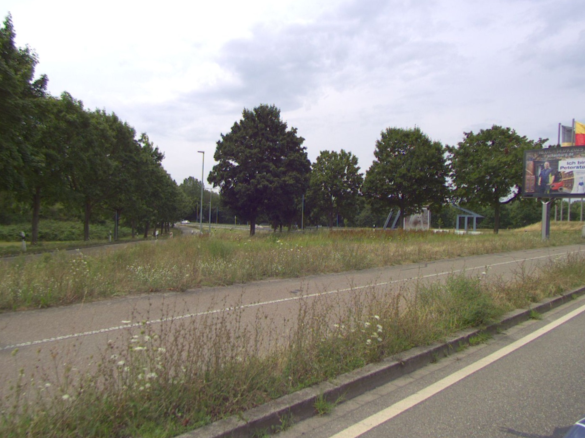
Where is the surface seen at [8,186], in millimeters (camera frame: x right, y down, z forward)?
(-14866, -1651, 20486)

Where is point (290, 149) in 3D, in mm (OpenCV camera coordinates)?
(-238, -7598, 47278)

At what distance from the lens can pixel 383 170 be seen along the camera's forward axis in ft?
175

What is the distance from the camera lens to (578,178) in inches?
979

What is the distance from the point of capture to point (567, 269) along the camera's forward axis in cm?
1003

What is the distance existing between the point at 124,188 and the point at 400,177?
32.6 meters

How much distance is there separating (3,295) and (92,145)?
82.6ft

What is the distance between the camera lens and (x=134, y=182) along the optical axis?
43353mm

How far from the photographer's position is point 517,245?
762 inches

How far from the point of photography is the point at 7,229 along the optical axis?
5641cm

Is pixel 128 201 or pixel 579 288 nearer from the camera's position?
pixel 579 288

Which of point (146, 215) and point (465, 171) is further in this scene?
point (146, 215)

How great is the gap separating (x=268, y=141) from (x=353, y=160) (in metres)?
19.3

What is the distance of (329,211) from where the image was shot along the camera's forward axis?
2446 inches

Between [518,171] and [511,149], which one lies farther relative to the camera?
[511,149]

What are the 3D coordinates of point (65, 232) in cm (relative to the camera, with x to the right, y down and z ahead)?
(-3685, 210, 6443)

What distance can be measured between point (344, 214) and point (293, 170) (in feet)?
72.8

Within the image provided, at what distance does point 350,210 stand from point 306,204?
21.0 feet

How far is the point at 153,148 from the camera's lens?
5514 centimetres

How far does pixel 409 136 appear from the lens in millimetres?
54711

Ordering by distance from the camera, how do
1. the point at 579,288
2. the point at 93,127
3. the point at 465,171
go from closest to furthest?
1. the point at 579,288
2. the point at 93,127
3. the point at 465,171

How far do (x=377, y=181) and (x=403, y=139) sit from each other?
20.4 ft

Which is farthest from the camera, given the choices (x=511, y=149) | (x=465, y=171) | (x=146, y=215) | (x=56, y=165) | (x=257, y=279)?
(x=146, y=215)
